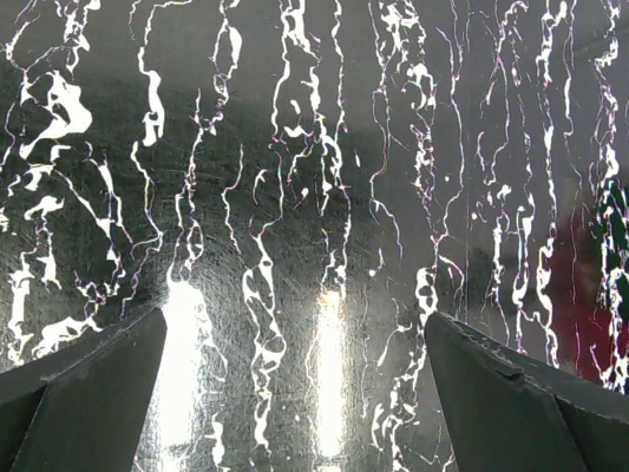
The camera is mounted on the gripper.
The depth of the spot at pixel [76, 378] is 8.7 cm.
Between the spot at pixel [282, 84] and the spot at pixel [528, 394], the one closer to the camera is the spot at pixel [528, 394].
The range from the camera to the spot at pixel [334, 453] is 35.9 cm.
